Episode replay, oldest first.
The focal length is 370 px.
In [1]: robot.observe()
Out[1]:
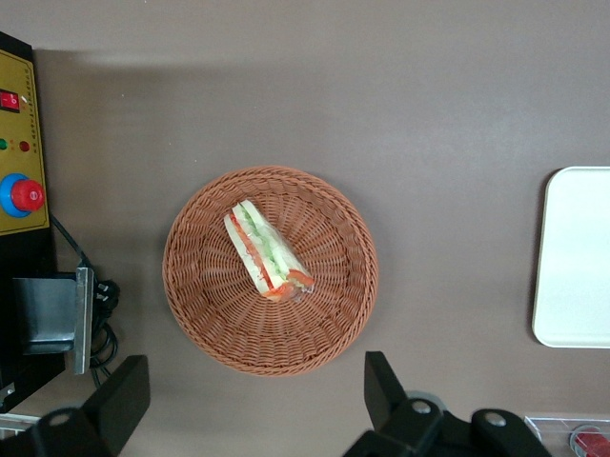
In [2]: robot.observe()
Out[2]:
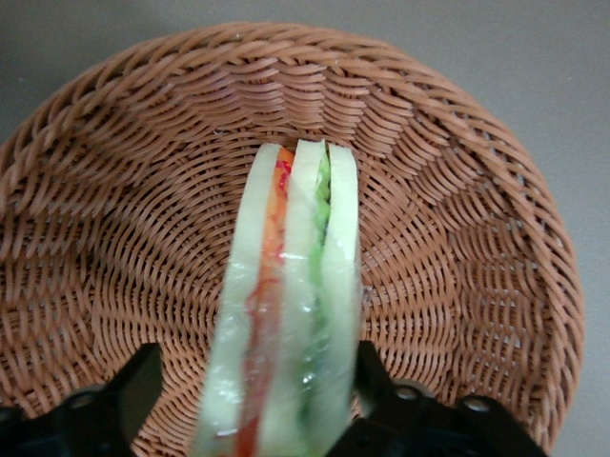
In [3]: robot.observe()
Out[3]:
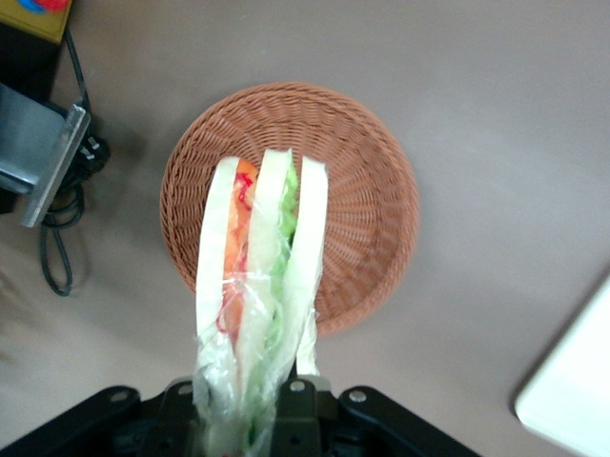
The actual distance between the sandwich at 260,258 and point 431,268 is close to 382 millimetres.
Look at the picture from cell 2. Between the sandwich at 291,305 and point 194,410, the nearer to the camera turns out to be the sandwich at 291,305.
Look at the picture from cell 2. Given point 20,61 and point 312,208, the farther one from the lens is point 20,61.
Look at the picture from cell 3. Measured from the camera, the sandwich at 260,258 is 133 millimetres away.
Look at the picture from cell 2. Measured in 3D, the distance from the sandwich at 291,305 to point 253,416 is 40 millimetres.
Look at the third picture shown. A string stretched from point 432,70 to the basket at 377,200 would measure 160 millimetres.
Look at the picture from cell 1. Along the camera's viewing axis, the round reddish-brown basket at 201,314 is 539 millimetres out.
